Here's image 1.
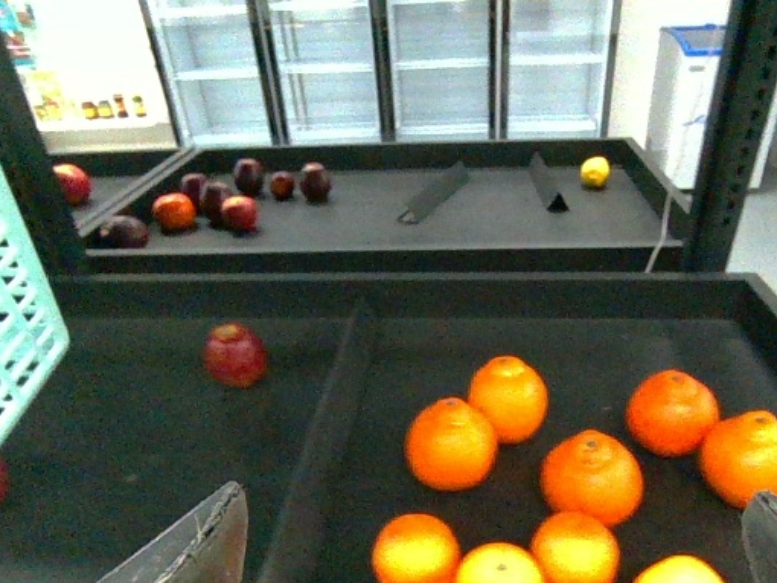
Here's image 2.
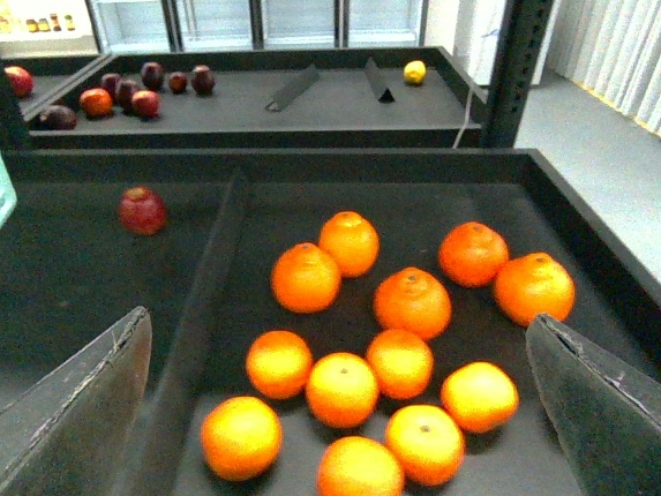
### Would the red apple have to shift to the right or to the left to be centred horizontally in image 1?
right

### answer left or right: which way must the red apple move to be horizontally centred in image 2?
right

